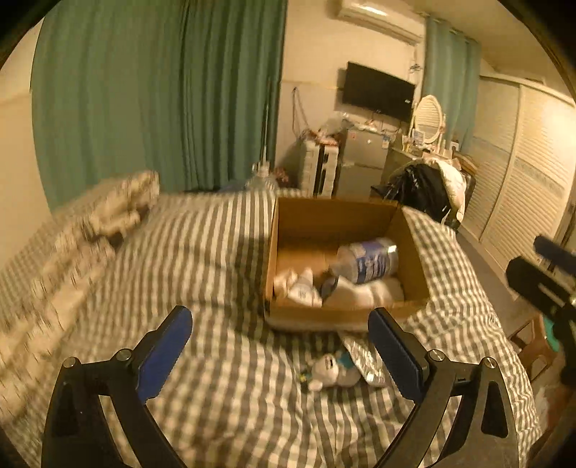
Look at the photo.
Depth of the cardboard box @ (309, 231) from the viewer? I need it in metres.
0.404 m.

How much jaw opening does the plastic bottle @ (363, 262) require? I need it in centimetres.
6.0 cm.

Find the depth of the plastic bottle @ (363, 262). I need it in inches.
12.0 in.

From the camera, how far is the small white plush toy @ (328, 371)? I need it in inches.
9.5 in.

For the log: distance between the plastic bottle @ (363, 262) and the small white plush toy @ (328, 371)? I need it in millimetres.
159 mm.

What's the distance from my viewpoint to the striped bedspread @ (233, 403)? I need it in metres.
0.176 m.

